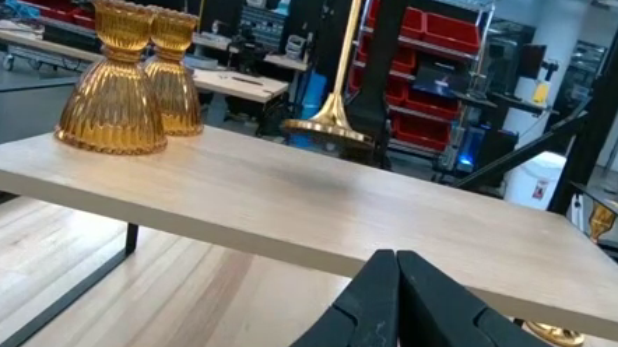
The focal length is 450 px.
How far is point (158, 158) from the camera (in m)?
0.296
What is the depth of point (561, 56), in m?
3.778
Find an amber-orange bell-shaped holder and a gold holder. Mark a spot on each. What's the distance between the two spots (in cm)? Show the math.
Amber-orange bell-shaped holder: at (111, 121), depth ≈ 28.5 cm
Gold holder: at (167, 72), depth ≈ 35.4 cm
Gap across the image ≈ 5.0 cm
Depth gap = 35.4 - 28.5 = 6.9 cm
Straight-line distance = √(gap across the image² + depth gap²) = √(5.0² + 6.9²) = 8.5 cm
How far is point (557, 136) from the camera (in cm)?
72.3
